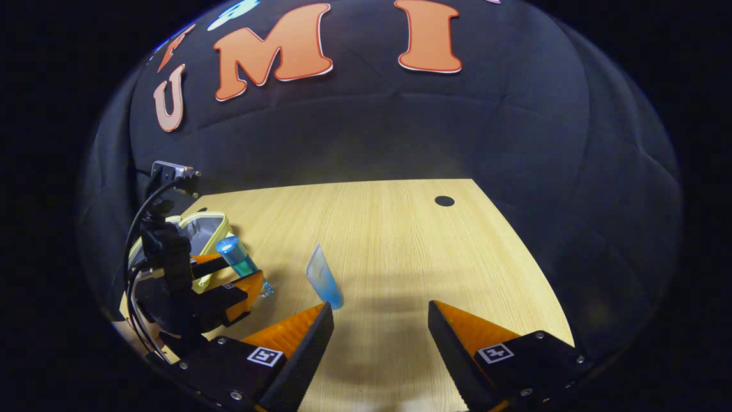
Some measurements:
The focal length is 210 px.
- Distance of the case located at (206,236) from the lens? (Unit: centimetres) Number only.
= 46.0
- How far is the bottle located at (241,261) from me, looking through this camera? (Unit: centimetres) Number only.
= 25.5
- is the spot at (216,121) more distant from the lens than the tube located at (324,277)
True or false?
= true
- How far is the tube located at (324,277) from the bottle located at (241,261)? (Unit: centimetres) Number only.
= 13.2
- How far back is the spot at (428,255) relative to the spot at (233,239), as seen by the camera? (Unit: centimetres) Number only.
= 13.3
- Depth check: which is nearer the camera, the spot at (282,239) or the spot at (248,212)?
= spot at (282,239)
- Let me know the depth of the spot at (299,268). (Unit: centimetres) Number only.
= 37.8
